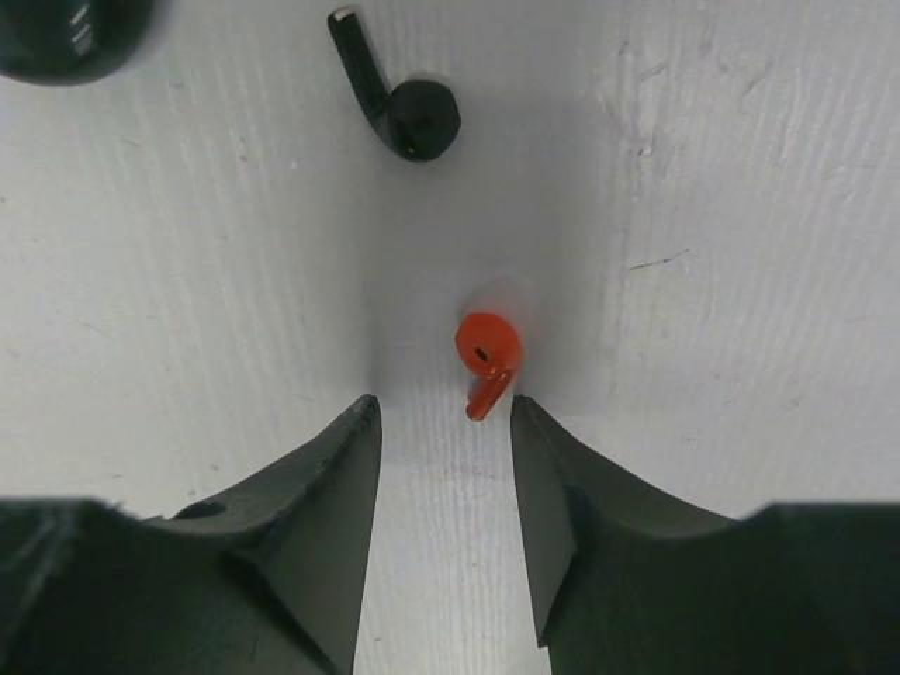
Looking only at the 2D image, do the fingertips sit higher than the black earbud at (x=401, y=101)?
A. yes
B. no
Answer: B
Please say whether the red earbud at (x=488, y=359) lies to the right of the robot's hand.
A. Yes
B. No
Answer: A
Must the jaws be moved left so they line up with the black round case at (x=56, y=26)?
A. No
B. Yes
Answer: B
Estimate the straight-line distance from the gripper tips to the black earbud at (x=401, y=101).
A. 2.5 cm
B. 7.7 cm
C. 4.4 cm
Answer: B
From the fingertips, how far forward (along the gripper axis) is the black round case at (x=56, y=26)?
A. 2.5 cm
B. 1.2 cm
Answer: A
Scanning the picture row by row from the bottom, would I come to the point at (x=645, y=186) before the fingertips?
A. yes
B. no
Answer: B
